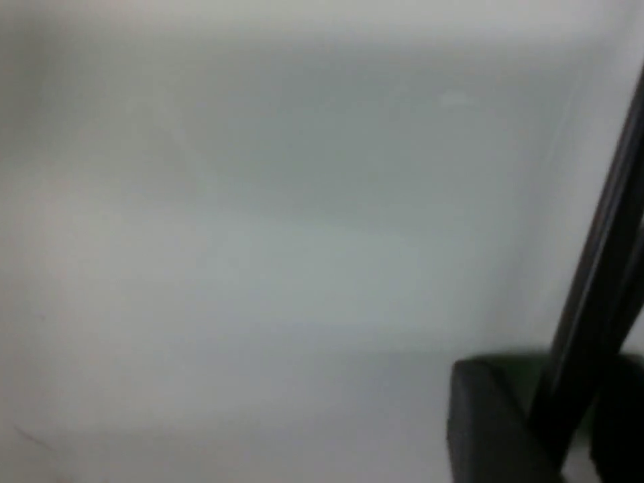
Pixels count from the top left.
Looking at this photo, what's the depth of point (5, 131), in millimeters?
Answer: about 102 mm
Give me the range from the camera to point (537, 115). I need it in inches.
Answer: about 3.8 in
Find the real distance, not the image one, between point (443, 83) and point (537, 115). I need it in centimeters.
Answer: about 1.6 cm
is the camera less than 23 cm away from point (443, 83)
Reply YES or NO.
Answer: YES
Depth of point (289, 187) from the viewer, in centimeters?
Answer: about 10.5 cm
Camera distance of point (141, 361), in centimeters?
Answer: about 12.1 cm
